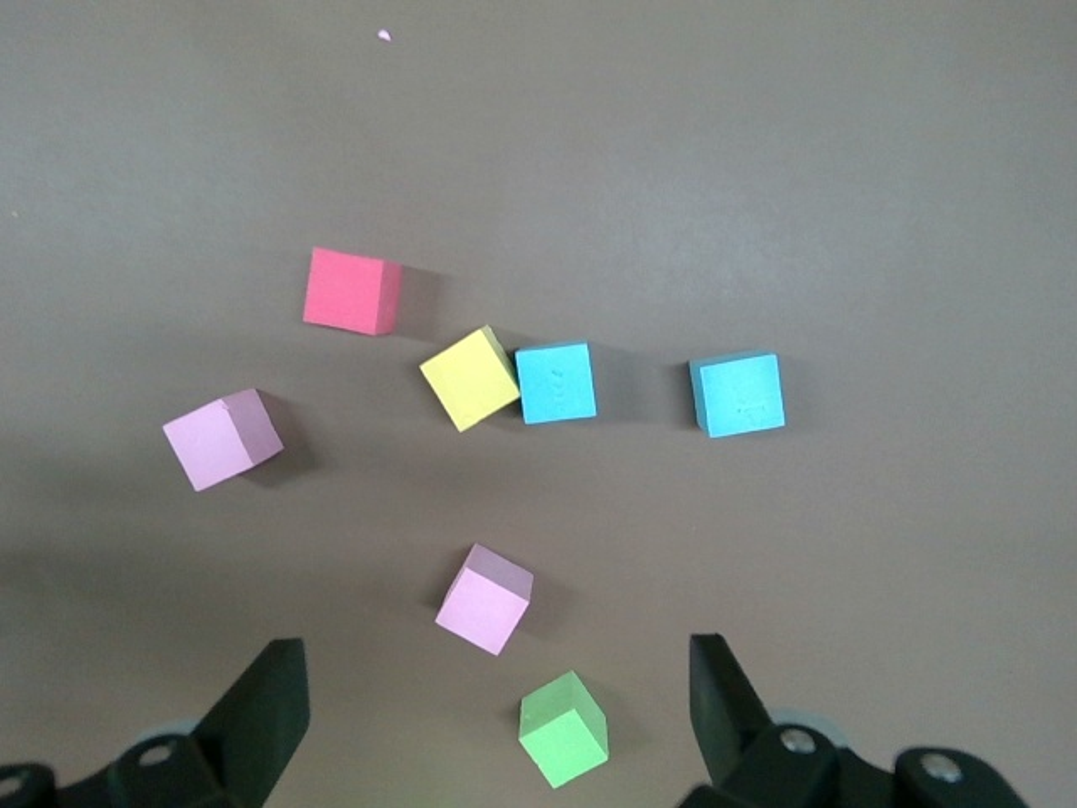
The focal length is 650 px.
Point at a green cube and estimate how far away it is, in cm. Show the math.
Location: (562, 728)
Edge pixels: (540, 687), (585, 771)
Size in the image = sqrt((585 - 540)^2 + (771 - 687)^2) = 95 px
Real size ≈ 8.3 cm
Depth = focal length * real size / size in the image = 650 * 8.3 / 95 = 56.8 cm
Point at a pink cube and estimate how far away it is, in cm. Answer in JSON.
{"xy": [483, 600], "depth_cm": 55.7}
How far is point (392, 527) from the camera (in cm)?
61.2
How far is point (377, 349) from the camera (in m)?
0.585
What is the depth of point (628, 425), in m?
0.583
